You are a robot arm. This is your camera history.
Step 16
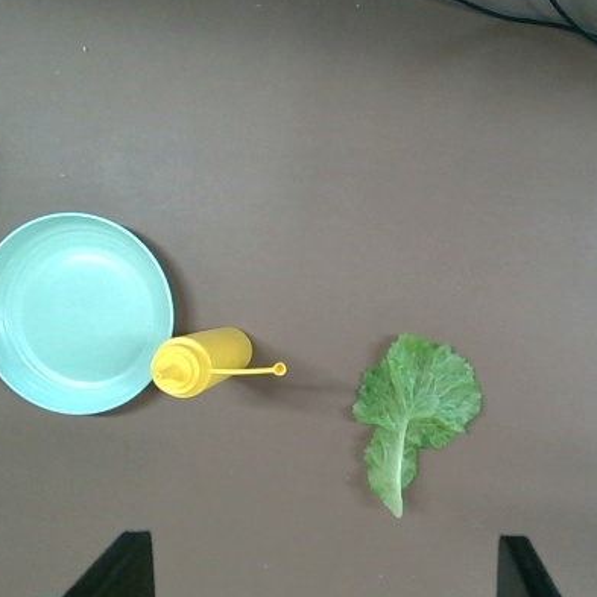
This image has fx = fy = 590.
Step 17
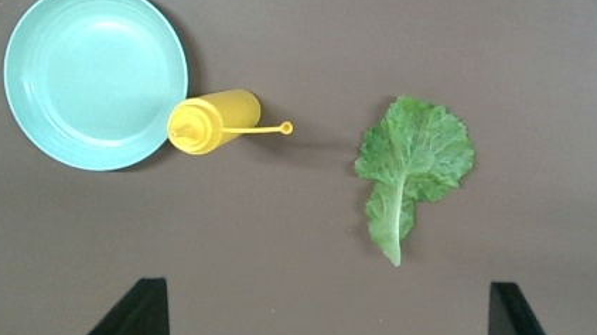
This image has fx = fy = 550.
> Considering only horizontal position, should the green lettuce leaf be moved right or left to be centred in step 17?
Left
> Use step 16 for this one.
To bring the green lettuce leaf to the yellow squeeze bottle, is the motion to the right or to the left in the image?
Left
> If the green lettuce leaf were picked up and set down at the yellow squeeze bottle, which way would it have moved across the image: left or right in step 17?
Left
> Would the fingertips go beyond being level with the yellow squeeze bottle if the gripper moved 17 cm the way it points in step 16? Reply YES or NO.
NO
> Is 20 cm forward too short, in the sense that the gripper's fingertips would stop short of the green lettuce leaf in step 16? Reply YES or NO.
YES
